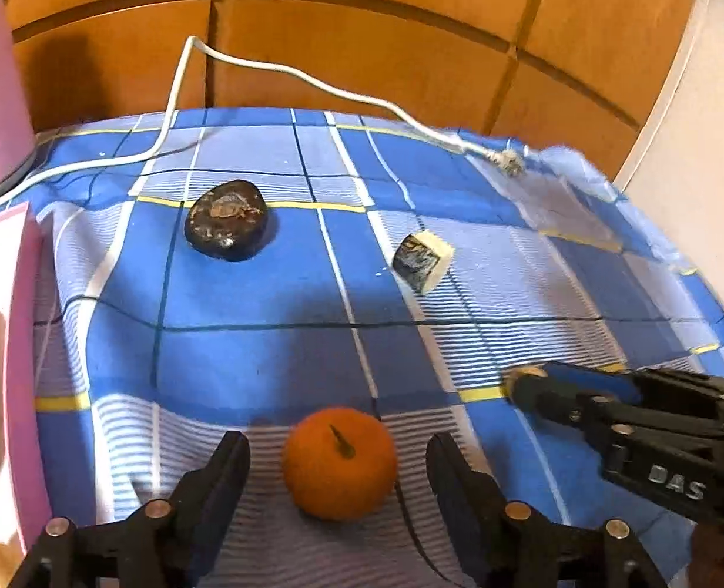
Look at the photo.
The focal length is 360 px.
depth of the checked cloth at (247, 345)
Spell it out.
Fifteen centimetres.
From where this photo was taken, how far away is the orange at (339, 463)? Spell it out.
Ten centimetres.
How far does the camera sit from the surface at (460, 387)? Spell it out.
Seventeen centimetres.
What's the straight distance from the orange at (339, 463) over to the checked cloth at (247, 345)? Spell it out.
Eight centimetres.
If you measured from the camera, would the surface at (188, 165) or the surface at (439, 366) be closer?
The surface at (439, 366).
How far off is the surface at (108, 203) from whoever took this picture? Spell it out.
Twenty centimetres.
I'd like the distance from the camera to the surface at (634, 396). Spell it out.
Thirteen centimetres.
